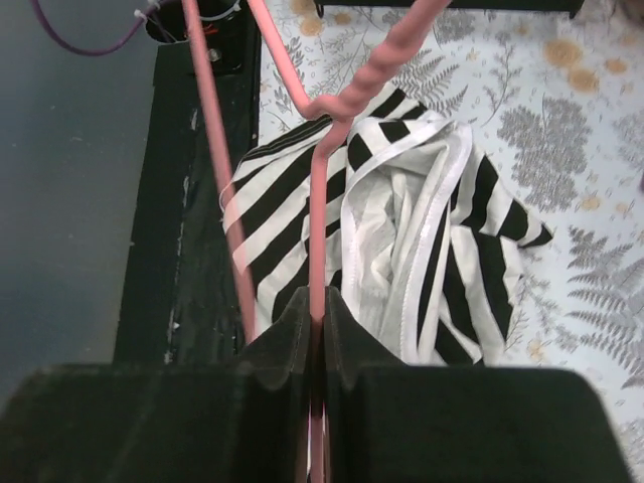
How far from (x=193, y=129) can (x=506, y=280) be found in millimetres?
360

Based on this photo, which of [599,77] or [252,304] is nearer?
[252,304]

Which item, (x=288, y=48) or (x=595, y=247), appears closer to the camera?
(x=595, y=247)

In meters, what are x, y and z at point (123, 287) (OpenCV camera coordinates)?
(-0.200, 0.041, 0.395)

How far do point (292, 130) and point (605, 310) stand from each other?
1.124 feet

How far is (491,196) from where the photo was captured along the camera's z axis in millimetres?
324

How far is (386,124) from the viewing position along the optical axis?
1.083 ft

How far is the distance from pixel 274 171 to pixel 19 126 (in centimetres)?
35.1

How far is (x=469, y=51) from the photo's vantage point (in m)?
0.440

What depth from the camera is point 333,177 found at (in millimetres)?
361

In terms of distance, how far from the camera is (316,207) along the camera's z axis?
111 mm

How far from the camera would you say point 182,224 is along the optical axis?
0.409 meters

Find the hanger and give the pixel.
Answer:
(317, 201)

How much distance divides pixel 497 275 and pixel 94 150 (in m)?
0.447

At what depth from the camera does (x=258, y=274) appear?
35.3 centimetres

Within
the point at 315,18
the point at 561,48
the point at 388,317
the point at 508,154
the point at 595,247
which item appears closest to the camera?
the point at 388,317

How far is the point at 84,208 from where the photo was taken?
43.1 cm

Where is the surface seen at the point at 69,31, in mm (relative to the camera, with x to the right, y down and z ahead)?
(-337, -286, 522)
